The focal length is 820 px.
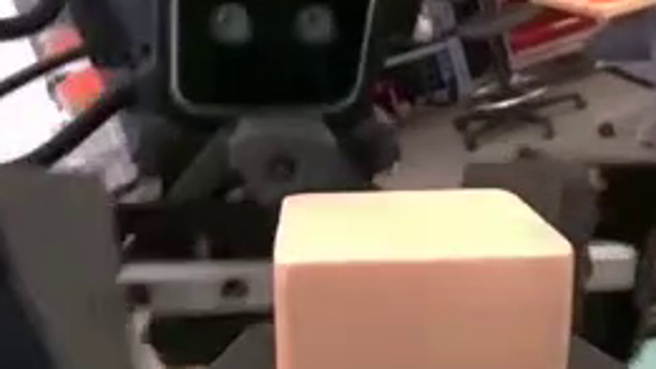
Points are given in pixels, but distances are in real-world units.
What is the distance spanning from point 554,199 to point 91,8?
5.41 inches

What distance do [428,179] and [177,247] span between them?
3425 millimetres

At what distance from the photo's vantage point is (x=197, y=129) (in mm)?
186

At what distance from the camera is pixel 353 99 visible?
7.55 inches

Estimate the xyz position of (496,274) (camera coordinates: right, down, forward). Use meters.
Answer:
(0.015, 0.008, 0.075)

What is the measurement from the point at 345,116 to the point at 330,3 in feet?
0.092

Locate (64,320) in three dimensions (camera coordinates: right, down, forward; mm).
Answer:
(-44, 23, 134)

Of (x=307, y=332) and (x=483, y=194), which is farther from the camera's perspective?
(x=483, y=194)

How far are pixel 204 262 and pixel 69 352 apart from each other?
0.046 metres

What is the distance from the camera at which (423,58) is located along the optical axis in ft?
13.973

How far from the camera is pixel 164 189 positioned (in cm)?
18.2

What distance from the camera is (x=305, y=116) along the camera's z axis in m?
0.190

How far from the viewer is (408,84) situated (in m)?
4.309

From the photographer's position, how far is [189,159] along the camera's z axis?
0.184 m

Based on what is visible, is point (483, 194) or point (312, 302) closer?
point (312, 302)

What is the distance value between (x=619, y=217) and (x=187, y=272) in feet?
0.339

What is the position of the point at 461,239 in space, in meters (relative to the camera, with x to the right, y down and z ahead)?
(0.013, 0.005, 0.079)

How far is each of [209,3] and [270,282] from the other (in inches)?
2.37

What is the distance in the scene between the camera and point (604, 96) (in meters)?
3.813

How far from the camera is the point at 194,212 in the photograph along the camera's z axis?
0.570ft
